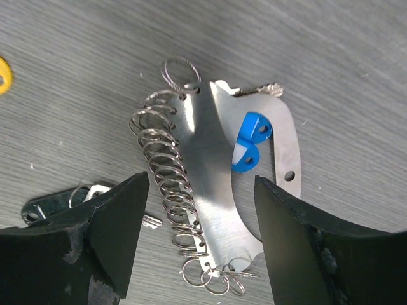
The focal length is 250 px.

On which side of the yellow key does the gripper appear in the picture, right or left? right
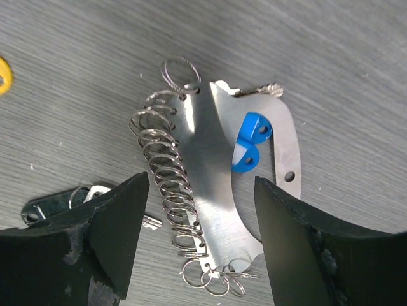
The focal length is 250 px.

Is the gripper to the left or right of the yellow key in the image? right
